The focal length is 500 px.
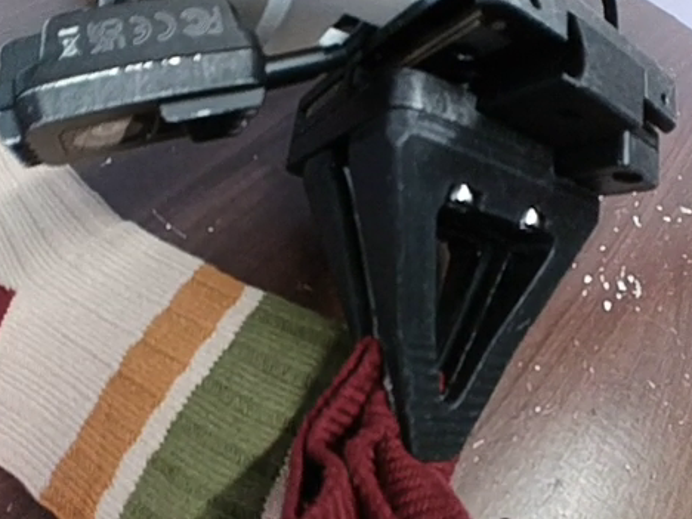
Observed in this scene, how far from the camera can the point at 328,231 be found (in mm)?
128

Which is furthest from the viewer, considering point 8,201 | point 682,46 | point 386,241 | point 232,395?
point 682,46

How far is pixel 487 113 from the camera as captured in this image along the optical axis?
0.10 meters

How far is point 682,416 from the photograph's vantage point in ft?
0.48

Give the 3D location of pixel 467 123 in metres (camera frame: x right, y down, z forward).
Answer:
(0.024, -0.028, 0.097)

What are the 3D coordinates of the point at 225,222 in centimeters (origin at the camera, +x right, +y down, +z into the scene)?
(-4.2, -1.3, 16.9)

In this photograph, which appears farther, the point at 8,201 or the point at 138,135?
the point at 8,201

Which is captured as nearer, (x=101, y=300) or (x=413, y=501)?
(x=413, y=501)

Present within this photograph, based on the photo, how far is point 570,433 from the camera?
5.44 inches

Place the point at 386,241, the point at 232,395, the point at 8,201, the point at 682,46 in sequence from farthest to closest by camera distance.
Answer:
the point at 682,46 > the point at 8,201 > the point at 232,395 > the point at 386,241

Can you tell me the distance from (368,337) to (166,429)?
57mm

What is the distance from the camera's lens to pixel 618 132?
0.299ft

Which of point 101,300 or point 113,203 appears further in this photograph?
point 113,203

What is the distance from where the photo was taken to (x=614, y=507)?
0.12m

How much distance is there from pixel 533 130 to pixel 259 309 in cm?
8.8

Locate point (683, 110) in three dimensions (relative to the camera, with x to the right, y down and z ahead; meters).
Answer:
(0.245, -0.115, 0.296)

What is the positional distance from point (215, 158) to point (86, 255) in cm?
6.3

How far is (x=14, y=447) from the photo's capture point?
0.351ft

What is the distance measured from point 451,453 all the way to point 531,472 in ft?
0.12

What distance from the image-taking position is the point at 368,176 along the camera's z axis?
100 mm

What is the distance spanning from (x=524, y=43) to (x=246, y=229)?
0.11 metres

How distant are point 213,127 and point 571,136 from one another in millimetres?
75

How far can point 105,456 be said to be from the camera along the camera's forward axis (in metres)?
0.11
